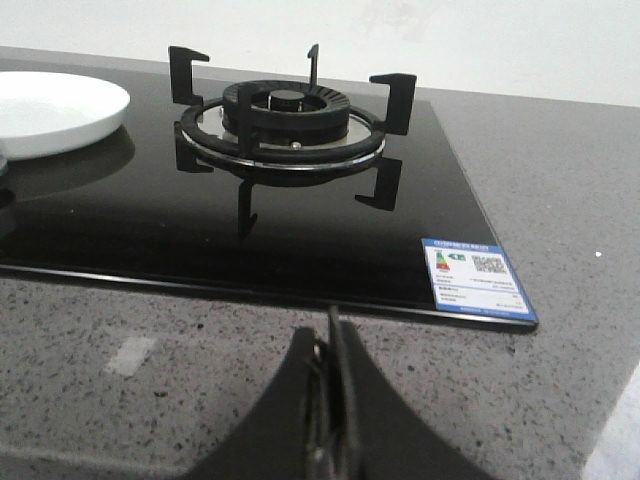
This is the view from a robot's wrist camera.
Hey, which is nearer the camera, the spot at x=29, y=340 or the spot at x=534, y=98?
the spot at x=29, y=340
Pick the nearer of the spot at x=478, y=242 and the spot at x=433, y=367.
the spot at x=433, y=367
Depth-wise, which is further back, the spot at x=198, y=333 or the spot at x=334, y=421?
the spot at x=198, y=333
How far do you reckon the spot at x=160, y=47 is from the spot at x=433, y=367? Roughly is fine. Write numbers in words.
six hundred twenty-four millimetres
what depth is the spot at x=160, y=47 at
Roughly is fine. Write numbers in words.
six hundred eighty-two millimetres
